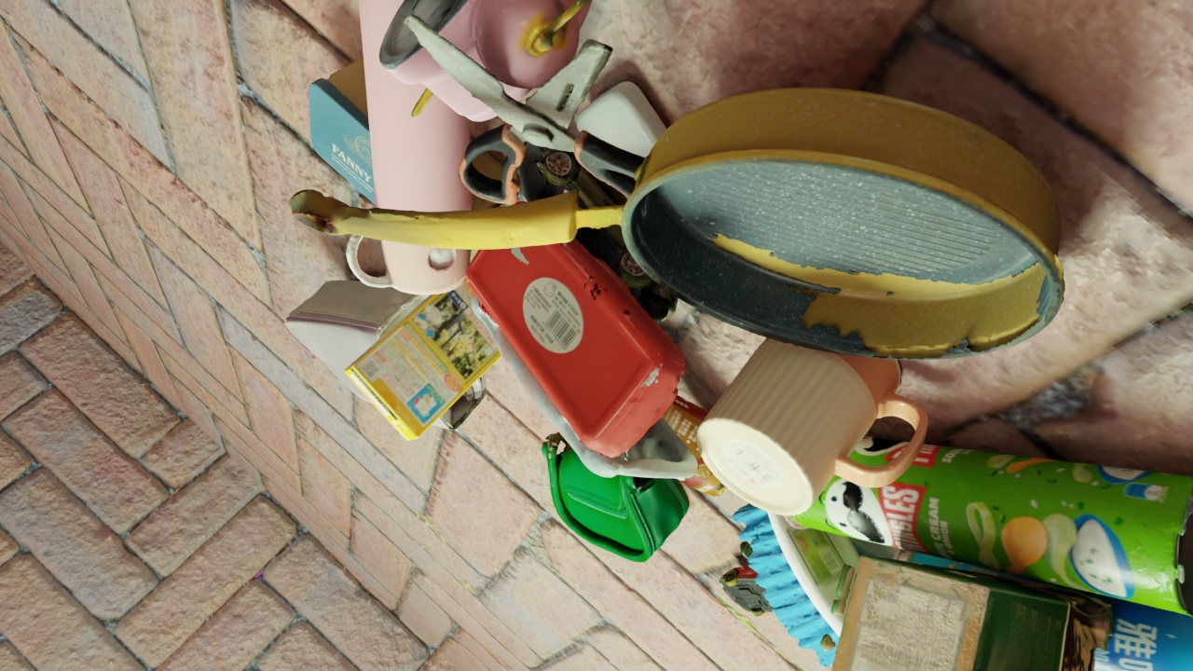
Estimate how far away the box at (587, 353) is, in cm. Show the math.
Opposite edges: (494, 207), (677, 479)
Real size ≈ 21.1 cm
Apparent size = √((677 - 494)² + (479 - 207)²) = 328 px
Focal length ≈ 860 px
Depth = focal length × real size / apparent size = 860 × 21.1 / 328 = 55.3 cm
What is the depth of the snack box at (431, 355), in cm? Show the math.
Opposite edges: (358, 389), (465, 291)
Real size ≈ 13.3 cm
Apparent size = √((465 - 358)² + (389 - 291)²) = 145 px
Depth = focal length × real size / apparent size = 860 × 13.3 / 145 = 78.9 cm
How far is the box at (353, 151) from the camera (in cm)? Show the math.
Opposite edges: (339, 69), (496, 176)
Real size ≈ 14.9 cm
Apparent size = √((496 - 339)² + (176 - 69)²) = 190 px
Depth = focal length × real size / apparent size = 860 × 14.9 / 190 = 67.4 cm
